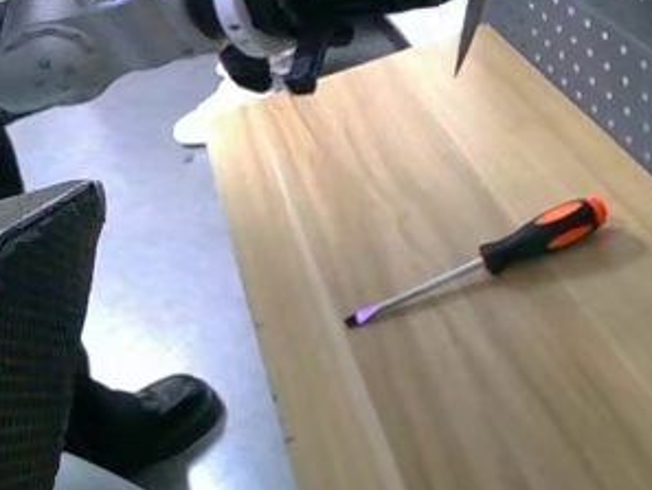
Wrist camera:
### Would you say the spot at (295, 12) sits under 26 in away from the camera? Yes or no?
yes

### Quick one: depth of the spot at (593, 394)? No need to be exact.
approximately 18 in

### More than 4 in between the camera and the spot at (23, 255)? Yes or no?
no

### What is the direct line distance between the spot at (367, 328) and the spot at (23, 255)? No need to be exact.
approximately 19 in

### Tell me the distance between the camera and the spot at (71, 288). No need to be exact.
approximately 4 in

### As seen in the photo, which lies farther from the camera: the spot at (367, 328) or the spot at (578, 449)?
the spot at (367, 328)

